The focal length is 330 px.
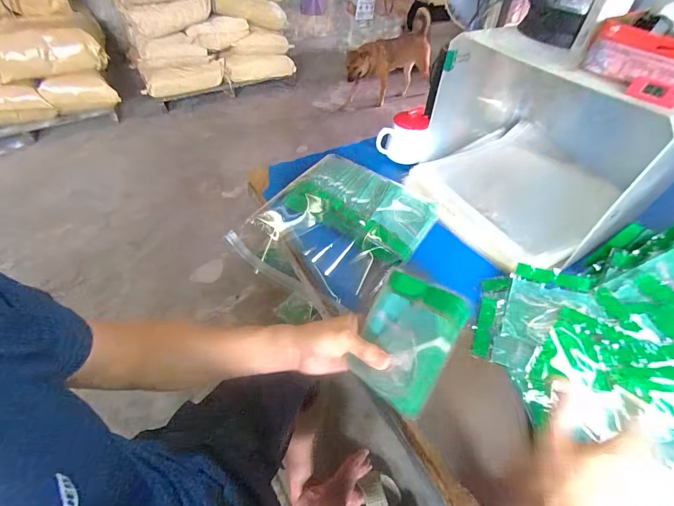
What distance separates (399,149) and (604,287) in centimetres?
47.4

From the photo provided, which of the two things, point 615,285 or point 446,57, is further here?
point 446,57

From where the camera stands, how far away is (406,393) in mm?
344

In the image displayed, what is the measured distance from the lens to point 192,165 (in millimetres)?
2029

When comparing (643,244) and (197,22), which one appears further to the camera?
(197,22)

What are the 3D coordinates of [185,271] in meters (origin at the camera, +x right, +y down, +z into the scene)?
(-0.689, 0.084, 1.511)

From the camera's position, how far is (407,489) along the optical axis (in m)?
0.989

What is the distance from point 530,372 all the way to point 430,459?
18.3 cm

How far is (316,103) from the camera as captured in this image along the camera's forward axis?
2.645m

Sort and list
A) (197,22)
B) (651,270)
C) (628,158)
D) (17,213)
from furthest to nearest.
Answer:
(197,22)
(17,213)
(628,158)
(651,270)

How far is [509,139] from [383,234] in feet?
1.551

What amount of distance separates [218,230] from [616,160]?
1.430 metres

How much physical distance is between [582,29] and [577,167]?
326 mm

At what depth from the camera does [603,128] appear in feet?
2.160

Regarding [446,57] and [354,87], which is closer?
[446,57]

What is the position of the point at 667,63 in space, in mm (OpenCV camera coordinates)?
(376, -216, 379)

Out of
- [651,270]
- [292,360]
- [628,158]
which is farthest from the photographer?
[628,158]

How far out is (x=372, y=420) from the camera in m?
1.071

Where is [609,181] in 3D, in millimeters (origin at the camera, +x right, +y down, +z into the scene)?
(565, -149, 690)

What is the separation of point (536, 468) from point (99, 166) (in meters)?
2.490

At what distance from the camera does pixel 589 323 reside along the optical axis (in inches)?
18.60

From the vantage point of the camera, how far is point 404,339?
0.379 m

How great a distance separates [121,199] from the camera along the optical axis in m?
1.878
